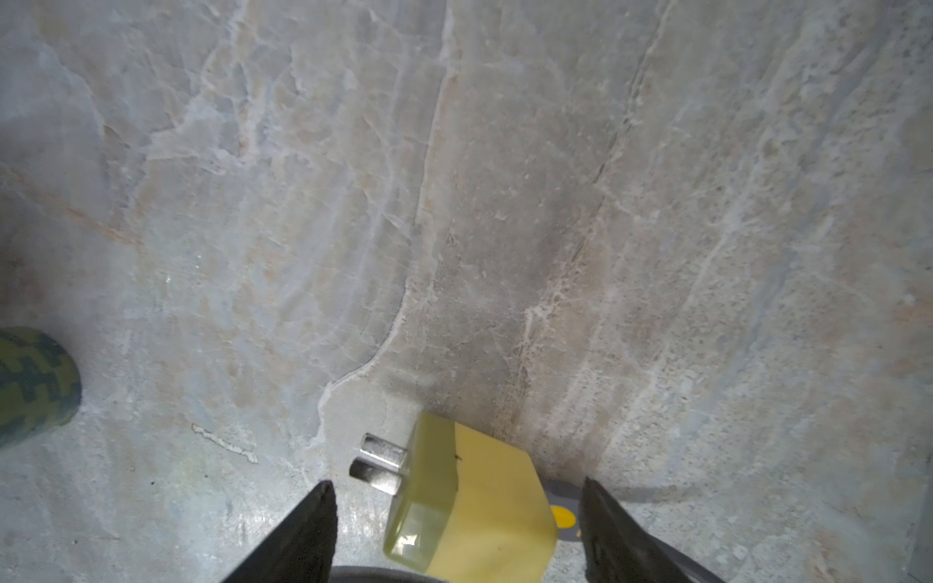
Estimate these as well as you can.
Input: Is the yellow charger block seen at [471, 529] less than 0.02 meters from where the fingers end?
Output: yes
